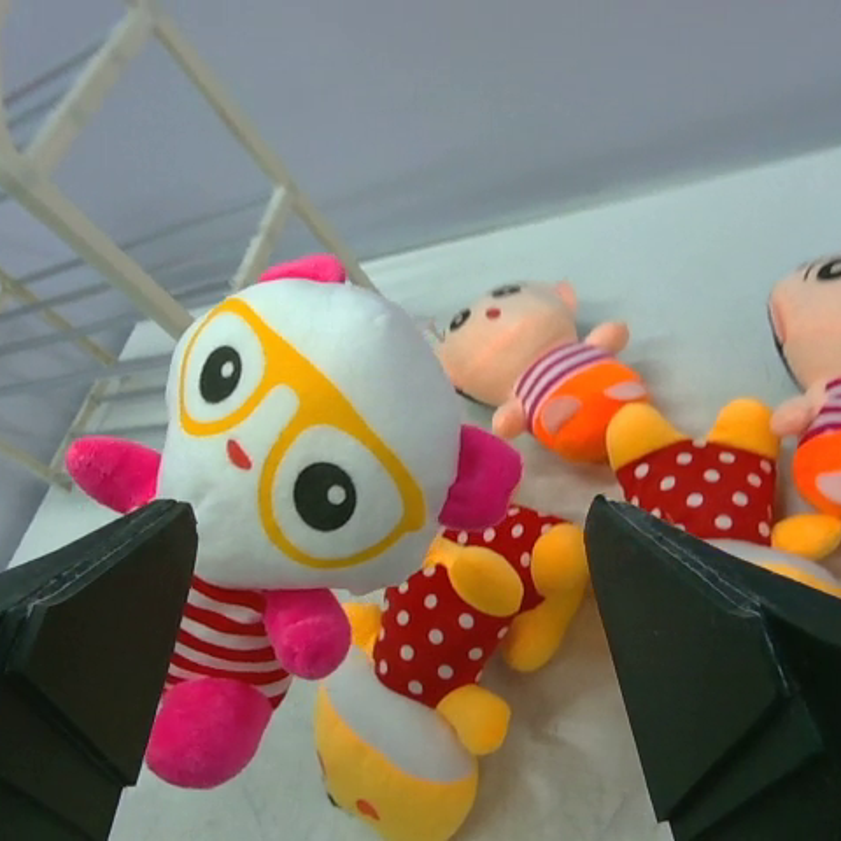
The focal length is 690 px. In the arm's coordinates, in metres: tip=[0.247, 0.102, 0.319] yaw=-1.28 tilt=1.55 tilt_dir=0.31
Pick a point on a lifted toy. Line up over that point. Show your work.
Lifted toy: pixel (298, 438)
Going straight down, the gripper lands at: (690, 780)
Gap right in the image ≈ -0.039 m
Gap up in the image ≈ 0.046 m
Image right, in the arm's axes = (cos(yaw), sin(yaw)) = (cos(-1.28), sin(-1.28)) = (0.287, -0.958)
Image up, in the arm's axes = (-sin(yaw), cos(yaw)) = (0.958, 0.287)
Move = gap right × image right + gap up × image up = -0.039 × (0.287, -0.958) + 0.046 × (0.958, 0.287) = (0.033, 0.051) m
New position = tip + move = (0.247, 0.102) + (0.033, 0.051) = (0.280, 0.153) m
Length of the move = √(0.033² + 0.051²) = 0.061 m
Already lined up (within 0.02 m)? 0.061 ≥ 0.02, so no
